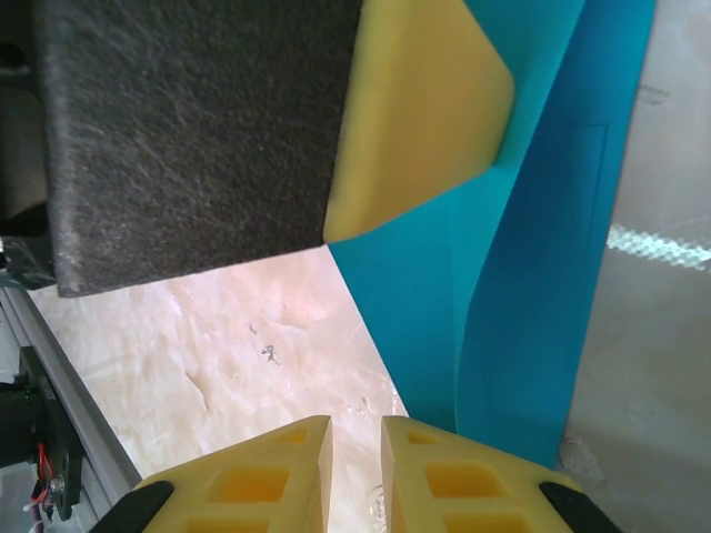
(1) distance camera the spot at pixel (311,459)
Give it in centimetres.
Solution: 7.0 centimetres
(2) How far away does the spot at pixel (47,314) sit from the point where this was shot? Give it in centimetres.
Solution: 40.2 centimetres
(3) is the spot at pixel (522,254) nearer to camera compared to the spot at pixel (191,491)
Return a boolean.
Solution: False
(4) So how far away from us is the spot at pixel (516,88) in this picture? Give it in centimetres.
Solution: 8.6 centimetres
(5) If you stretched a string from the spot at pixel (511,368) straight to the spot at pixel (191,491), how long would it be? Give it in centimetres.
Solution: 6.5 centimetres
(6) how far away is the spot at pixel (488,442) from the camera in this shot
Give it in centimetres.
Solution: 9.5 centimetres
